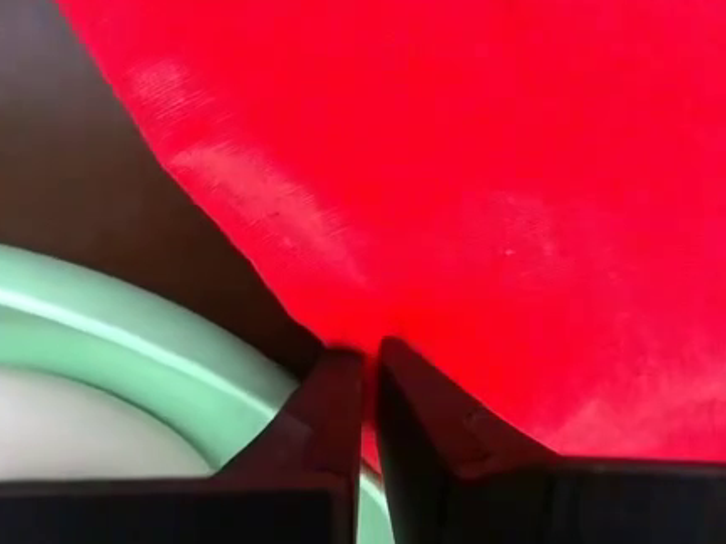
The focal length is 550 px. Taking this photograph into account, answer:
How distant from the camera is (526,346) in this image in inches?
5.11

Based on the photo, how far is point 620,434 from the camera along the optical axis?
140 mm

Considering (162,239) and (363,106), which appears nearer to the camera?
(363,106)

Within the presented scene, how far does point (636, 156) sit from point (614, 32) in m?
0.025

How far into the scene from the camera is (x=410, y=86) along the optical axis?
0.101 meters

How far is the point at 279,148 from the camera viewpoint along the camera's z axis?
4.15 inches

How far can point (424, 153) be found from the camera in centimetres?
10.8

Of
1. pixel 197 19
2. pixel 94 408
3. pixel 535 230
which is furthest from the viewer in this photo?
pixel 94 408

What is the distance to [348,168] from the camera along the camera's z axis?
108 mm

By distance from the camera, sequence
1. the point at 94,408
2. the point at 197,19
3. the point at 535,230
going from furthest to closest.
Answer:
the point at 94,408, the point at 535,230, the point at 197,19

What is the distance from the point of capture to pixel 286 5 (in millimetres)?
93

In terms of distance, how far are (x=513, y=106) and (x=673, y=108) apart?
2.9cm

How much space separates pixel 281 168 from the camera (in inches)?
4.20

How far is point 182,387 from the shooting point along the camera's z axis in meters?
0.156

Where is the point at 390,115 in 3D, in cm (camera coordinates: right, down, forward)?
(0.5, -3.0, 10.4)

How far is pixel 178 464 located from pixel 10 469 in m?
0.049

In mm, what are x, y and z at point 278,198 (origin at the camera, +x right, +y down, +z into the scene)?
(-17, -15, 108)

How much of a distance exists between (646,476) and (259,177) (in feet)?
0.283

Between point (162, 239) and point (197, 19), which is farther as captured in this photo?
point (162, 239)

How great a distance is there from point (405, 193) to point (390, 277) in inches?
0.70

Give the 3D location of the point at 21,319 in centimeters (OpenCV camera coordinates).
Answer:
(-9.7, 1.4, 14.3)

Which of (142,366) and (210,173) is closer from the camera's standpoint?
(210,173)
